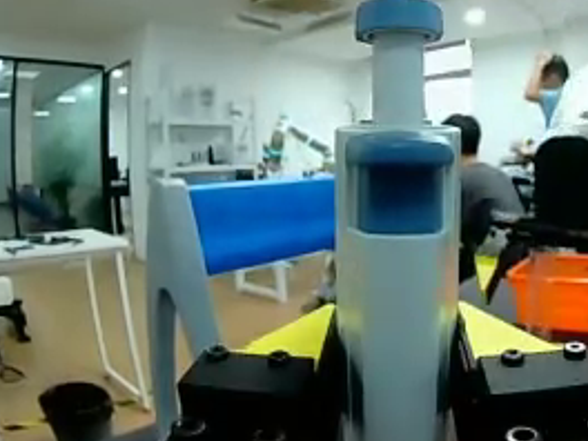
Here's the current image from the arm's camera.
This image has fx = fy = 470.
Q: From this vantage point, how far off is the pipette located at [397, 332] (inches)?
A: 3.6 in
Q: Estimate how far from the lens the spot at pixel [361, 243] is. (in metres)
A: 0.090 m
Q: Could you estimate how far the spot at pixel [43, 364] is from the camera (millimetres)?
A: 2281 mm
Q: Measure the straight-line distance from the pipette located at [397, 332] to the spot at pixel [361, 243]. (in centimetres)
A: 2.0 cm
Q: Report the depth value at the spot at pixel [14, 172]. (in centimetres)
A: 499.8 cm
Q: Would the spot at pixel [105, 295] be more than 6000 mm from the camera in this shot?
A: nope
